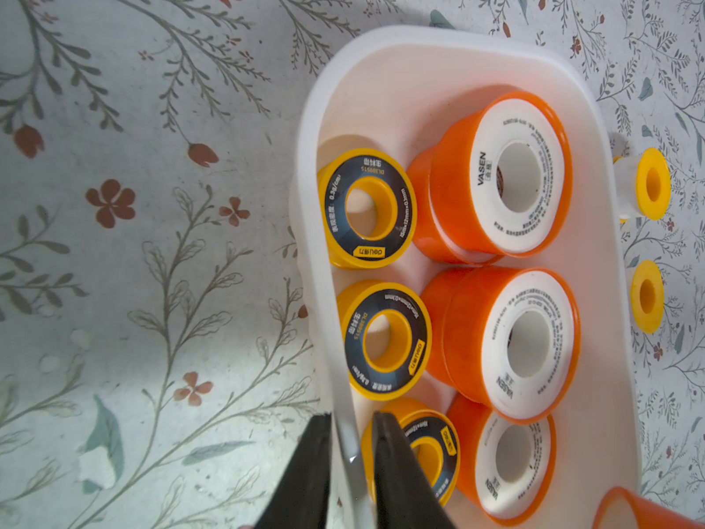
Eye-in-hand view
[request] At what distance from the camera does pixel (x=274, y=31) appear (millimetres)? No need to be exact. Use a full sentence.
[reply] Pixel (x=274, y=31) lies at roughly 143 millimetres from the camera.
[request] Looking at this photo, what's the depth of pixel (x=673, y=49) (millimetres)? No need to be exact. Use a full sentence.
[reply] From the viewpoint of this photo, pixel (x=673, y=49) is 308 millimetres away.
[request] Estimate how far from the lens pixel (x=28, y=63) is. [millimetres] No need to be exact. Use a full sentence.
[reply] The depth of pixel (x=28, y=63) is 111 millimetres.
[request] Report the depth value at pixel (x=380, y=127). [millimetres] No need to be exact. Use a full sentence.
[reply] Seen from the camera, pixel (x=380, y=127) lies at a depth of 159 millimetres.
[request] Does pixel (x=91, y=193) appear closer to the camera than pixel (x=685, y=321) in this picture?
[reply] Yes
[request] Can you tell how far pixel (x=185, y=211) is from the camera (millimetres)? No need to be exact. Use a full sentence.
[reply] Pixel (x=185, y=211) has a depth from the camera of 132 millimetres.
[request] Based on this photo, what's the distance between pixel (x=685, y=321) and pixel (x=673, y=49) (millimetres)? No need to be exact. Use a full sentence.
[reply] Measured in 3D, the distance from pixel (x=685, y=321) to pixel (x=673, y=49) is 280 millimetres.
